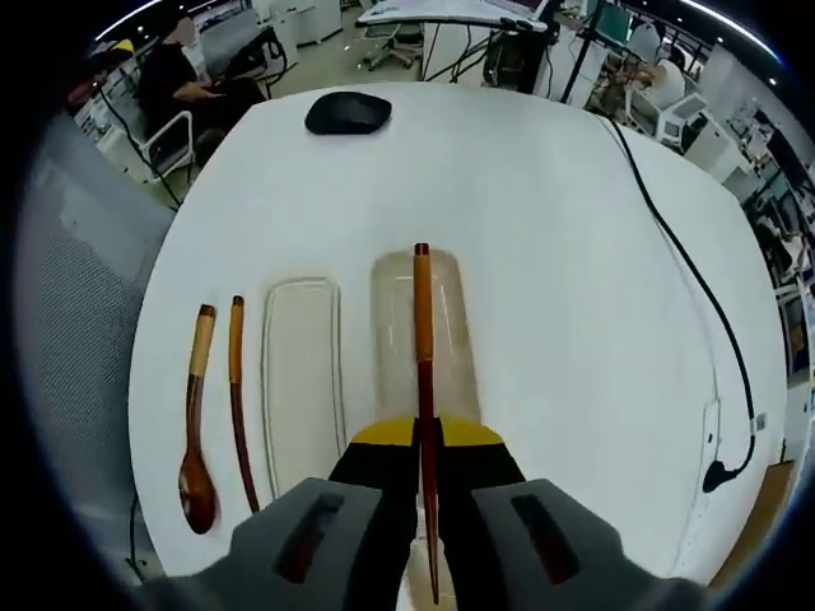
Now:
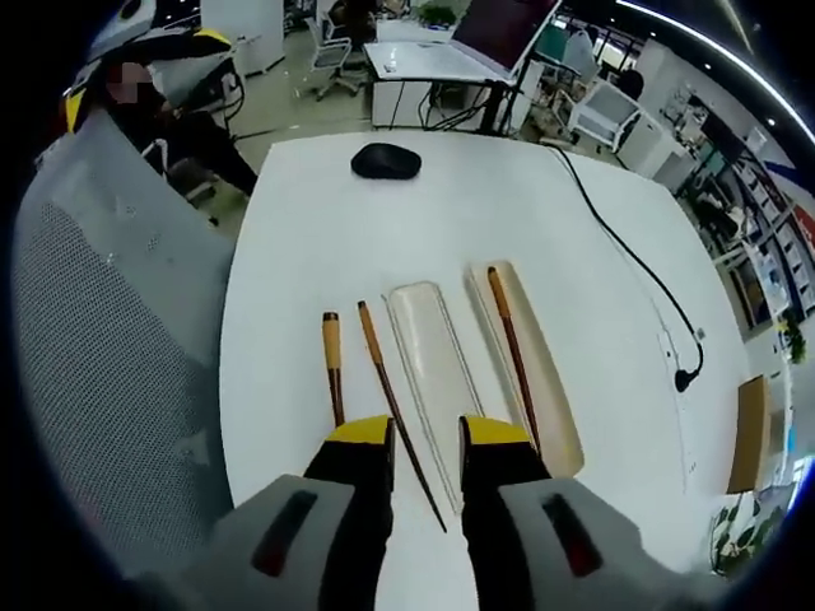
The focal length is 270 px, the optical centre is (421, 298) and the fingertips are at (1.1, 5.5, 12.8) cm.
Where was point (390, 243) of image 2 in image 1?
[305, 216]
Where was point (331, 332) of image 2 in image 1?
[203, 331]
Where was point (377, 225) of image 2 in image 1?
[302, 192]
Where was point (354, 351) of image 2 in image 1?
[218, 359]
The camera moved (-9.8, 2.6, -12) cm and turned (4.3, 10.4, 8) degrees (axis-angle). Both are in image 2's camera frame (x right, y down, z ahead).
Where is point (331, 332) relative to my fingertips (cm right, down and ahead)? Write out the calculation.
In image 1: (203, 331)
Lens distortion: too large to triangulate
Estimated depth ~ 23.8 cm
Right of the camera ~ -8.2 cm
Down from the camera ~ 3.2 cm
Offset = (right, down, depth) - fingertips = (-8.2, 3.2, 23.8) - (1.1, 5.5, 12.8) = (-9.3, -2.3, 11.0) cm
Between the fingers? no
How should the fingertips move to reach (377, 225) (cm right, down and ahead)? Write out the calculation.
In image 1: (302, 192)
Lens distortion: too large to triangulate
Estimated depth ~ 30.7 cm
Right of the camera ~ -5.1 cm
Down from the camera ~ -8.5 cm
Offset = (right, down, depth) - fingertips = (-5.1, -8.5, 30.7) - (1.1, 5.5, 12.8) = (-6.2, -14.0, 17.9) cm
Between the fingers? no
